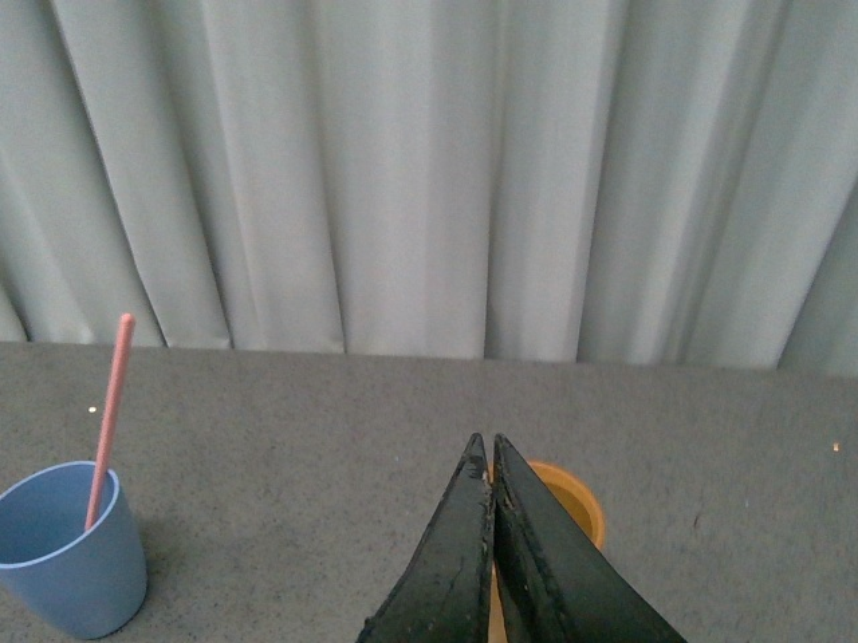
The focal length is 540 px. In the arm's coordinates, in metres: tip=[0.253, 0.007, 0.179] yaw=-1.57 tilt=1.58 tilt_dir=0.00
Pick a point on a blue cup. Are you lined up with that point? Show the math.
Blue cup: pixel (74, 557)
Going straight down, the gripper lands: below the picture
Gap right in the picture ≈ -0.220 m
Gap up in the picture ≈ 0.124 m
Picture right, in the arm's axes = (cos(yaw), sin(yaw)) = (cos(-1.57), sin(-1.57)) = (0.001, -1.000)
Picture up, in the arm's axes = (-sin(yaw), cos(yaw)) = (1.000, 0.001)
Move = gap right · picture right + gap up · picture up = -0.220 · (0.001, -1.000) + 0.124 · (1.000, 0.001) = (0.124, 0.220) m
New position = tip + move = (0.253, 0.007) + (0.124, 0.220) = (0.377, 0.227) m
Distance to move = √(0.124² + 0.220²) = 0.253 m
Lined up (within 0.02 m)? 0.253 ≥ 0.02, so no
